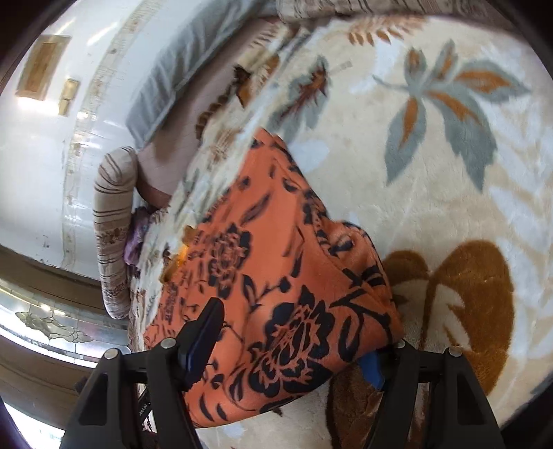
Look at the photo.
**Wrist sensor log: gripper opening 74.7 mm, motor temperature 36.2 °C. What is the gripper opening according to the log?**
74.7 mm

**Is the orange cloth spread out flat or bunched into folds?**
It is bunched into folds, with part of it raised up.

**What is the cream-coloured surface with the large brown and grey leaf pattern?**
It is a patterned fabric covering, like a bedspread or sheet.

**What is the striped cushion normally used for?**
It is normally used for resting or leaning on comfortably.

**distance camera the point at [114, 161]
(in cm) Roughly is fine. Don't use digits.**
Forty-eight centimetres

